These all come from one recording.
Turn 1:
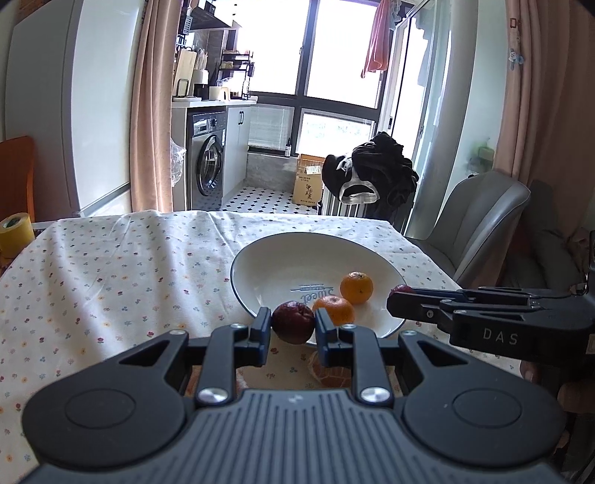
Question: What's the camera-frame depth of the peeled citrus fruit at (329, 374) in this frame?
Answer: 0.7 feet

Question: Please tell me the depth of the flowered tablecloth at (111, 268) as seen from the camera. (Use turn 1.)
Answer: 1.1 feet

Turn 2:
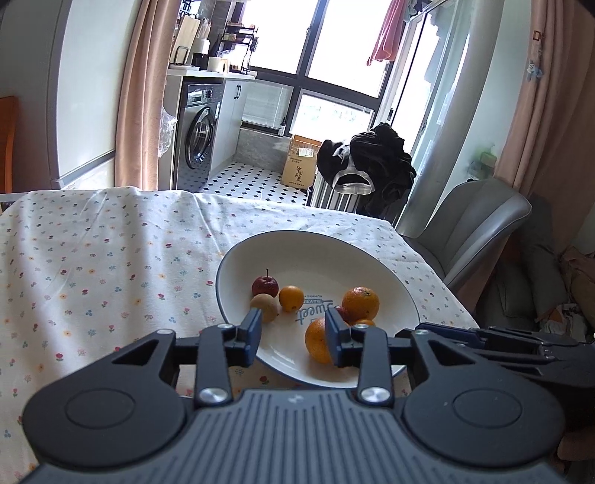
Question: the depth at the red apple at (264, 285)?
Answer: 0.9 feet

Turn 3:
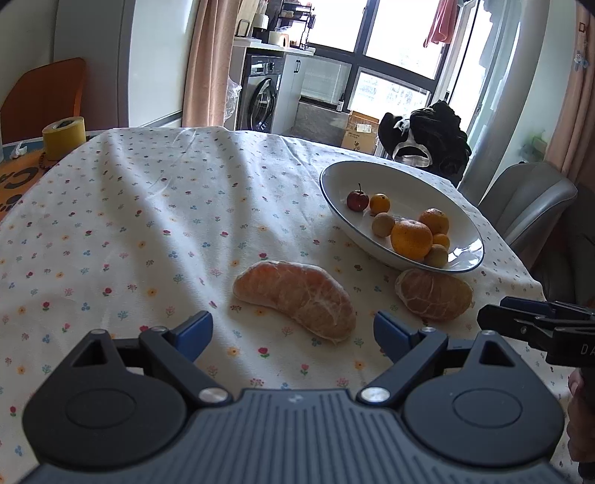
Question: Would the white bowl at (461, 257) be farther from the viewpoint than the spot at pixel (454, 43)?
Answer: no

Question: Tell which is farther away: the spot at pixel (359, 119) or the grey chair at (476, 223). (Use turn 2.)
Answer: the spot at pixel (359, 119)

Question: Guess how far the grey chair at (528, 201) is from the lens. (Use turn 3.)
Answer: 2.7 feet

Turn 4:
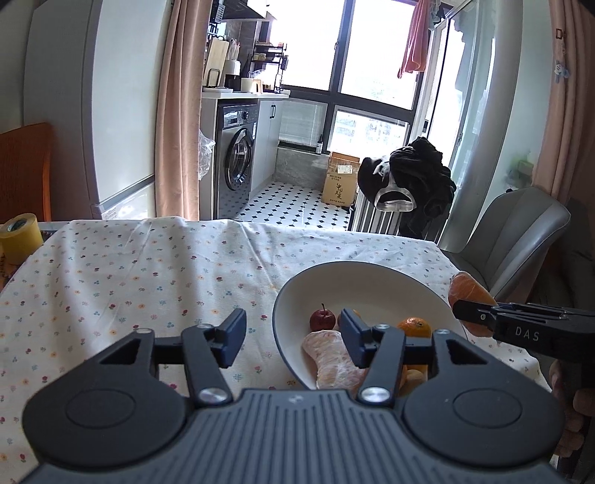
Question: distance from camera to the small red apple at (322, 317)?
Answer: 0.9 feet

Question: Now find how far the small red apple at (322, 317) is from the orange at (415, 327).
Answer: 0.3 feet

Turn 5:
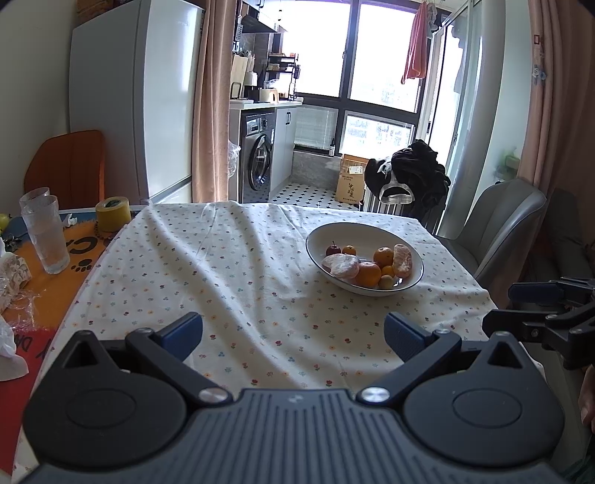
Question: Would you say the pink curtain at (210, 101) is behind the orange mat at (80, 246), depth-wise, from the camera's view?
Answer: yes

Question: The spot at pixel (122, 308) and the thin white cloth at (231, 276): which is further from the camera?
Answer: the thin white cloth at (231, 276)

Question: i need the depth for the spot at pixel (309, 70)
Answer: 8.4 feet

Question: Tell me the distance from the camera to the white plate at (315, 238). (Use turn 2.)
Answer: 1.1 feet

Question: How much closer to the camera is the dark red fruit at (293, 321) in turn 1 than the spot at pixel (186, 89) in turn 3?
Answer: 2.7 feet

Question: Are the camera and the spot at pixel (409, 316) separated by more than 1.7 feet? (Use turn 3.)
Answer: no

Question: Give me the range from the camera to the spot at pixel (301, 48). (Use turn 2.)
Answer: 7.2 feet

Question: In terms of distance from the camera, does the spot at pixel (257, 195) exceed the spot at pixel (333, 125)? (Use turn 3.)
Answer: no

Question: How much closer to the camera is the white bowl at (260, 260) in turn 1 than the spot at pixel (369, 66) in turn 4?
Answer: 5.9 feet

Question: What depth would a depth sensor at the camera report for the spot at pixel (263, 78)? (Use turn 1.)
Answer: 8.1 feet

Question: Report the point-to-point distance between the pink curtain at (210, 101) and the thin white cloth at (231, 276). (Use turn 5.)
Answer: 3.5 feet

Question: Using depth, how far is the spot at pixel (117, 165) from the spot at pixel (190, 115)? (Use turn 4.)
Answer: 1.3 feet

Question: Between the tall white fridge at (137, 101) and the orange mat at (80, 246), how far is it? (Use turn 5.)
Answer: 2.2 feet

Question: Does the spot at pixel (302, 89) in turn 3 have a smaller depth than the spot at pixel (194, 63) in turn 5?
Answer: no

